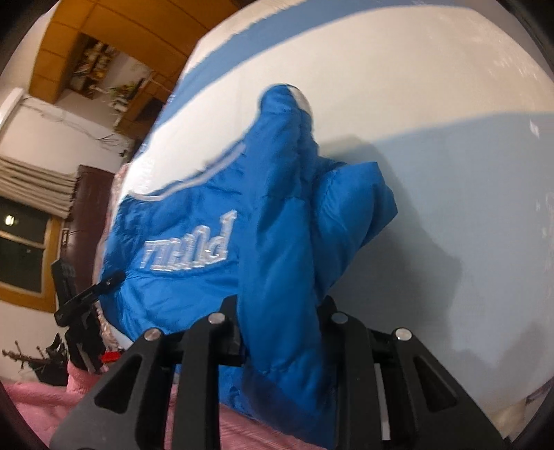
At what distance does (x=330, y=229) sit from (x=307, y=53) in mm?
389

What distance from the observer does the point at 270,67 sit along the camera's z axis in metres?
0.340

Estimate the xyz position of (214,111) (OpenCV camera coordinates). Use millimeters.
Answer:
(-134, -253, 395)

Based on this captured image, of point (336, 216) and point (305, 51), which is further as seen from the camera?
point (305, 51)

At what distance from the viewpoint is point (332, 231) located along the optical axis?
0.318ft

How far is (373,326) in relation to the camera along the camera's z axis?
171 millimetres

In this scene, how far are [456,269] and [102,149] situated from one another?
11.405 ft

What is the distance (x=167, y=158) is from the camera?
1.528ft

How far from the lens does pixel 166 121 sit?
55.8cm

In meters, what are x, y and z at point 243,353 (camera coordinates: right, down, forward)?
(-0.013, 0.046, 0.071)

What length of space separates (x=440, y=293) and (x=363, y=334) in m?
0.138

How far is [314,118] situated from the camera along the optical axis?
25.6cm

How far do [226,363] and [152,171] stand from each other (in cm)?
59.3

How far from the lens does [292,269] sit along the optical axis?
0.255ft

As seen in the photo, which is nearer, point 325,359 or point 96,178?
point 325,359

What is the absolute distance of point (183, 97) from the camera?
1.789 feet

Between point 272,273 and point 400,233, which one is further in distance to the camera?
point 400,233
